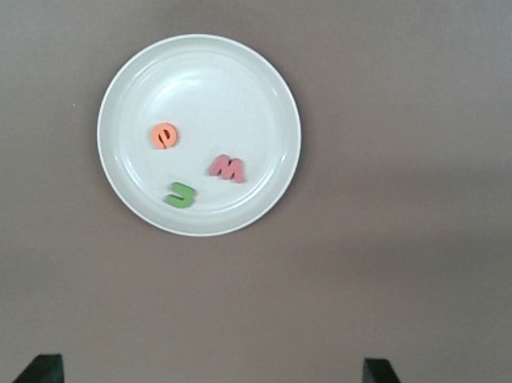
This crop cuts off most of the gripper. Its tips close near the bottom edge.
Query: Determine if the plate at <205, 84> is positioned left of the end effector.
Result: Yes.
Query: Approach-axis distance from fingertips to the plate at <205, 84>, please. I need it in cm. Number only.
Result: 35.8
